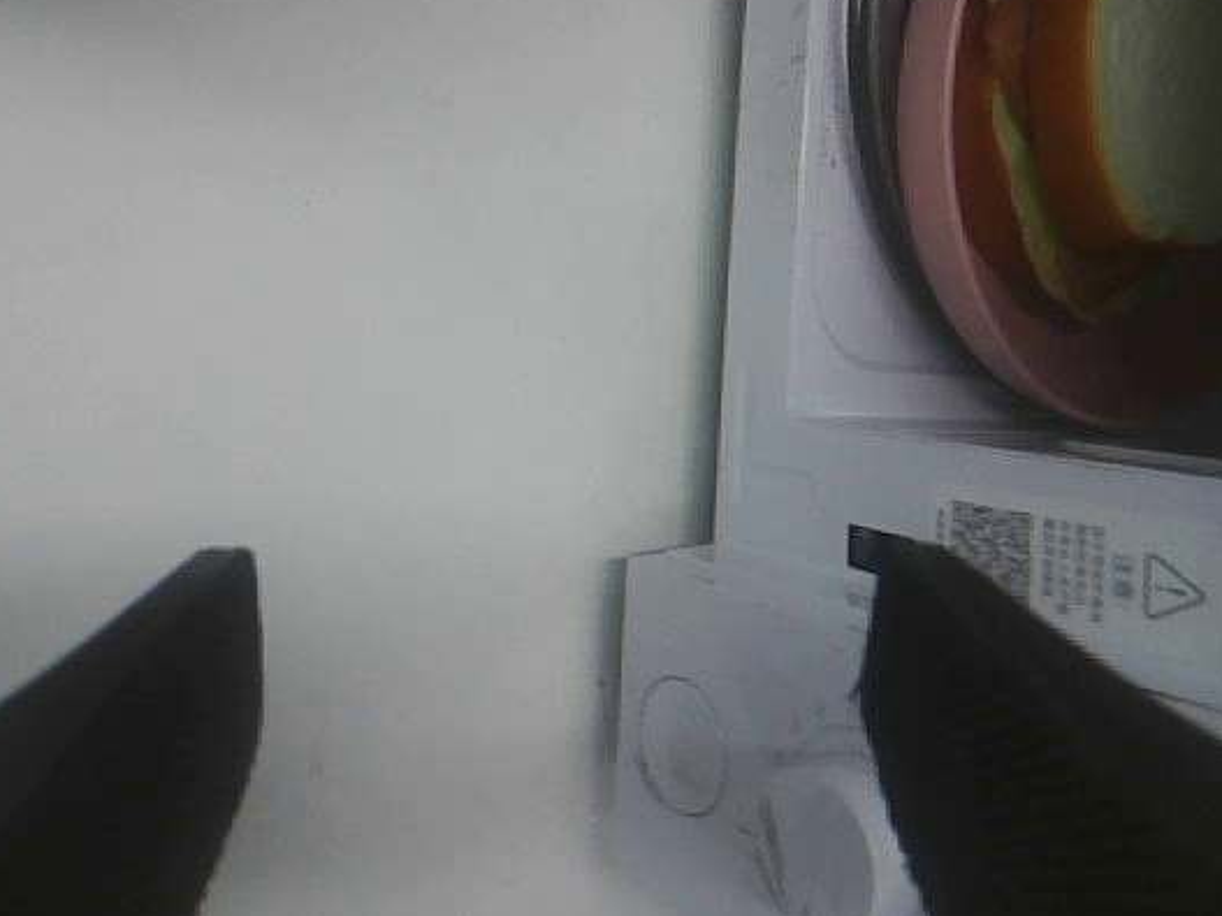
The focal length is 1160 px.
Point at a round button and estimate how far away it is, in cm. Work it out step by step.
Location: (682, 738)
Edge pixels: (684, 680), (684, 812)
Apparent span = 812 − 680 = 132 px
Real span ≈ 3.6 cm
Distance from the camera = focal length × real span ÷ apparent span = 1160 × 3.6 ÷ 132 = 31.6 cm
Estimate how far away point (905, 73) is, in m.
0.35
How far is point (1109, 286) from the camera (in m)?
0.38
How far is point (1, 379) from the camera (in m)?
0.27
